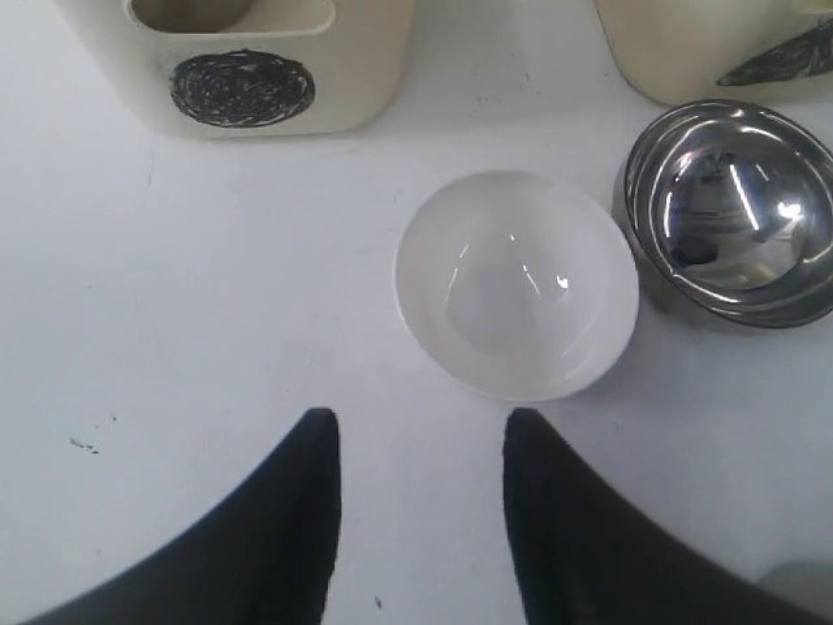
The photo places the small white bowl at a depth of 34.1 centimetres.
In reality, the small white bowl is 11.1 centimetres wide.
